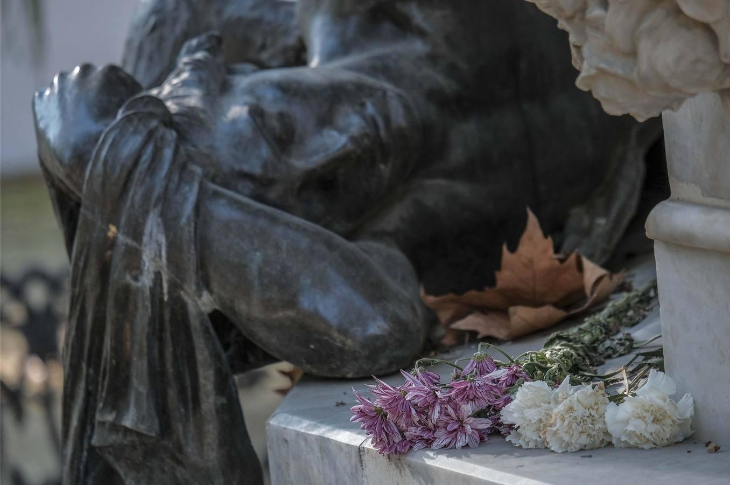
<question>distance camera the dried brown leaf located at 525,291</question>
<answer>1.633 m</answer>
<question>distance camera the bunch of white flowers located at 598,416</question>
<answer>1.217 m</answer>
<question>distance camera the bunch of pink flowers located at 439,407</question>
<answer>1.245 m</answer>
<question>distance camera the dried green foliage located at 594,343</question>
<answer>1.462 m</answer>
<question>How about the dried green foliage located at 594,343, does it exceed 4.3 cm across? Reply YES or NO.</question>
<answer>YES</answer>
